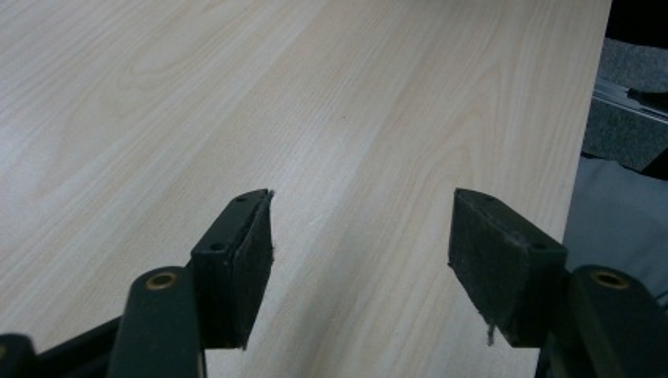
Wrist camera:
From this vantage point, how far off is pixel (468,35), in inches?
Approximately 9 inches.
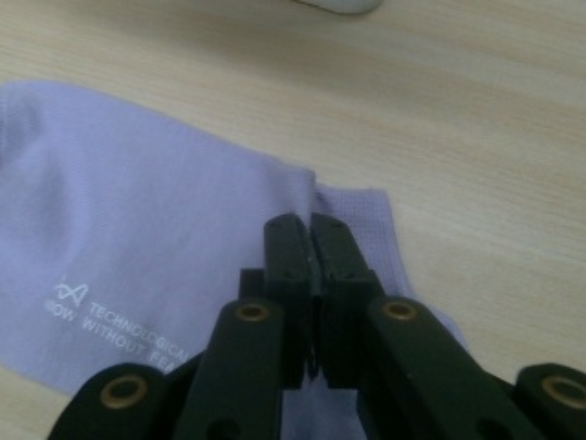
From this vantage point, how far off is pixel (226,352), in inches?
Approximately 2 inches.
